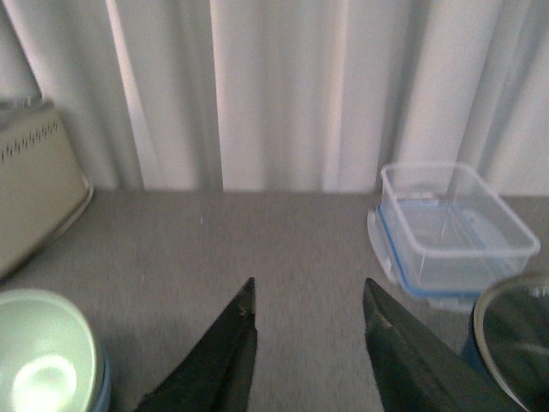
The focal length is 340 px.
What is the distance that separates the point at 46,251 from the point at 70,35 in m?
0.322

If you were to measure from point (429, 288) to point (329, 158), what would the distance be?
27.9 centimetres

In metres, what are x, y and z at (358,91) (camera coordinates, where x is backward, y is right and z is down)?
(-0.511, 0.125, -0.178)

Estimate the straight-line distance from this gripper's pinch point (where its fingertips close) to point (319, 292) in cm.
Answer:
32.9

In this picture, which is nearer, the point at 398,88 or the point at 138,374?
the point at 138,374

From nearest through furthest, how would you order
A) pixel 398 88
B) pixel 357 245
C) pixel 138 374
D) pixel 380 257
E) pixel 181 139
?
pixel 138 374
pixel 380 257
pixel 357 245
pixel 398 88
pixel 181 139

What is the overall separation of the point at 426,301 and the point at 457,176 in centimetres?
26.1

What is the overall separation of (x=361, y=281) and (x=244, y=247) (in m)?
0.172

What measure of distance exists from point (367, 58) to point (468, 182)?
0.246 metres

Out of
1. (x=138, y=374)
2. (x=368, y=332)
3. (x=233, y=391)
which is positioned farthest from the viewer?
(x=138, y=374)

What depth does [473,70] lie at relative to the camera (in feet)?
1.564

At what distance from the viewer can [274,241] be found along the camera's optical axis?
508 mm

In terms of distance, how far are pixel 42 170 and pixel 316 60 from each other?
1.420 ft

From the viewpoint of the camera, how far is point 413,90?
20.57 inches

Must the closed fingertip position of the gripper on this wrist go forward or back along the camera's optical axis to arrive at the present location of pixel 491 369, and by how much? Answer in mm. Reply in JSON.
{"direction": "forward", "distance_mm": 120}

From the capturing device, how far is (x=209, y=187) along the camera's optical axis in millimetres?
657

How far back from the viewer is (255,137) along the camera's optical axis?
57.5cm

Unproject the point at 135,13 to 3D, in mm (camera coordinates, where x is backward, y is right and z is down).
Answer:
(-465, -191, -271)

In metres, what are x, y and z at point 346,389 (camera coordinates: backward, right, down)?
(-0.310, 0.065, 0.164)

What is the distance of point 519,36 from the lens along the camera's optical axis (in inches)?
18.72

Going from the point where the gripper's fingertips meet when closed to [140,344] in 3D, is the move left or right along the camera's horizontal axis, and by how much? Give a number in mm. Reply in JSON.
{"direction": "left", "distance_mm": 151}

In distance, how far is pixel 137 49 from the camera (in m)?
0.489

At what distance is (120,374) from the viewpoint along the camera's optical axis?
0.332 metres

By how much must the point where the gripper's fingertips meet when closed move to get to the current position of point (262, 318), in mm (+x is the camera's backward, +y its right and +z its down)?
(-285, -22, 99)

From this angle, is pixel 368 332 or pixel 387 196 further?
pixel 387 196

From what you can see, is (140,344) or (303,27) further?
(303,27)

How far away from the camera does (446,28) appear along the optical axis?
45.4 cm
